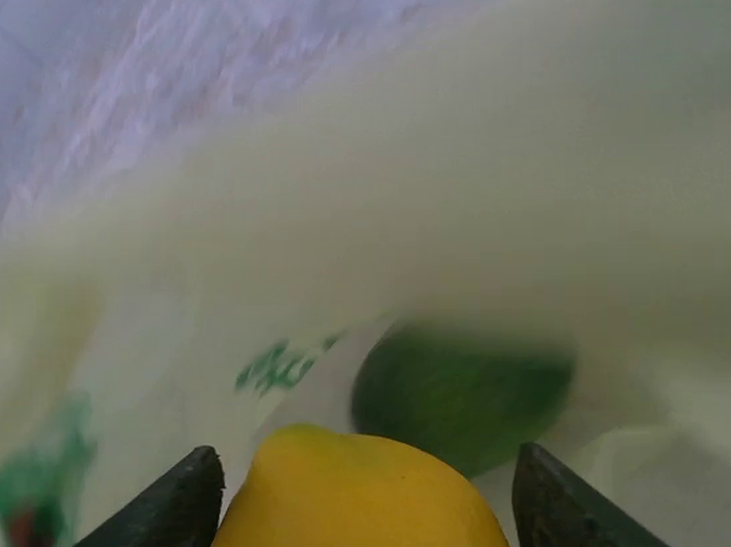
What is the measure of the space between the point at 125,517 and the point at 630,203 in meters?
0.217

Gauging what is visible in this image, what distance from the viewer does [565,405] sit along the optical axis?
0.195 m

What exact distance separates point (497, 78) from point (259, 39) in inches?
6.40

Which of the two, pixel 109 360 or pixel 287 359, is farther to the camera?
pixel 109 360

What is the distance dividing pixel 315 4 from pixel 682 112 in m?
0.223

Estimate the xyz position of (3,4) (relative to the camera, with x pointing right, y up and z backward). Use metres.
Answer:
(-0.302, 0.224, -0.429)

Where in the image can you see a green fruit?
(459,392)

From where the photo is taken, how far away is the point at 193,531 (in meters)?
0.078

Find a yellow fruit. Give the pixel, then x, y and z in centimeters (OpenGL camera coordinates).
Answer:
(359,523), at (-0.1, -3.9, -8.0)

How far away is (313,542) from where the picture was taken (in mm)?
79

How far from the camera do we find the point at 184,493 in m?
0.074

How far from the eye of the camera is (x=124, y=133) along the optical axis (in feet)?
1.136

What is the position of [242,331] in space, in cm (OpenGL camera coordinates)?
(-6.0, -2.8, -25.5)

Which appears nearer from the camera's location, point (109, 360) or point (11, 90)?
point (109, 360)

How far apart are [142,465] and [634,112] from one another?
0.921 feet

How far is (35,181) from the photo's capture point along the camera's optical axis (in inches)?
14.12

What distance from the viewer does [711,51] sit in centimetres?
23.3

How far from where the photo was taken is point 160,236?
29.9cm
